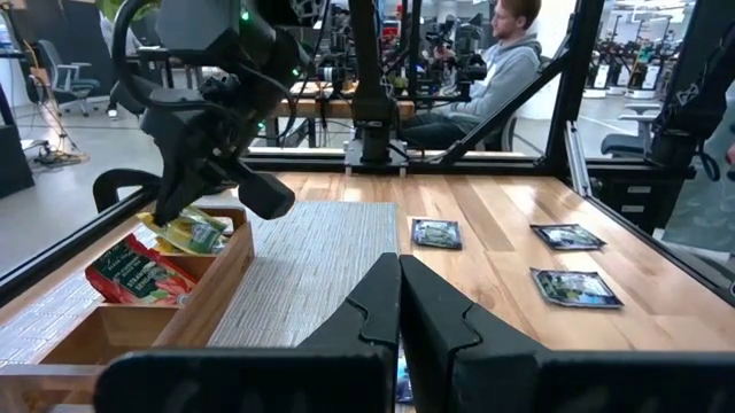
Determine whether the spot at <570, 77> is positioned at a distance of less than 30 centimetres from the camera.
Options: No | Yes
No
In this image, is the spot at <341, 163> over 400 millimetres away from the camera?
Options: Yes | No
Yes
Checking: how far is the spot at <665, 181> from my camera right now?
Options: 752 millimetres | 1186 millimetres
752 millimetres
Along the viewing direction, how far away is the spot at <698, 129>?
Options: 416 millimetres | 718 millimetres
718 millimetres
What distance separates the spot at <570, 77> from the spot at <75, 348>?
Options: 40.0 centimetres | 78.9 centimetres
78.9 centimetres
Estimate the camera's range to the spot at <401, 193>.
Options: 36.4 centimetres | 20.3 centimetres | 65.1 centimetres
65.1 centimetres
